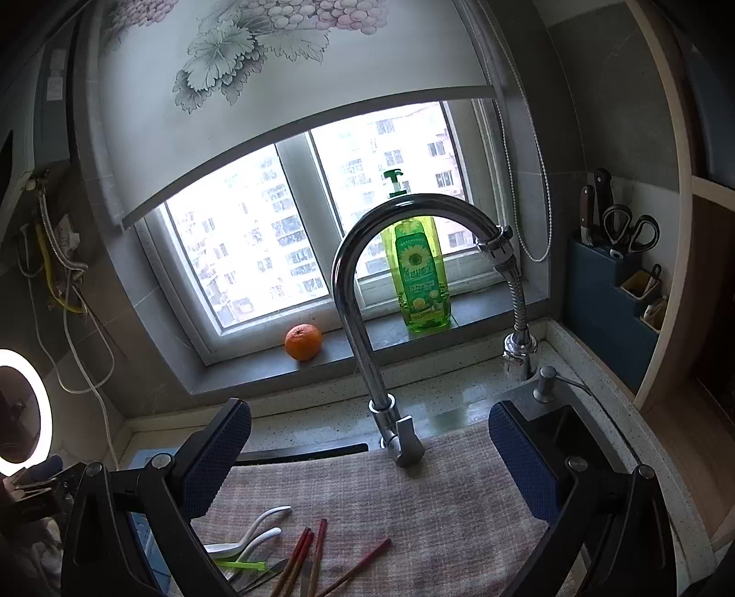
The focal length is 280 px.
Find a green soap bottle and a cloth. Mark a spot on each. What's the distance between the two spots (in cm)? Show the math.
Green soap bottle: pixel (409, 241), depth ≈ 42.8 cm
Cloth: pixel (460, 525), depth ≈ 24.2 cm
Difference in the image plane ≈ 35.3 cm
Depth difference = 42.8 − 24.2 = 18.6 cm
Distance = √(difference in the image plane² + depth difference²) = √(35.3² + 18.6²) = 39.9 cm
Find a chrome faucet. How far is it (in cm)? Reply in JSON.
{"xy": [402, 442], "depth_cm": 30.8}
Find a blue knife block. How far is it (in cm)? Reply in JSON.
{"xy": [601, 313], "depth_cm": 35.9}
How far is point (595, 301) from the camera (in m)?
0.373
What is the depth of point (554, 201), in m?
0.384
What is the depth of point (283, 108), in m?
0.354
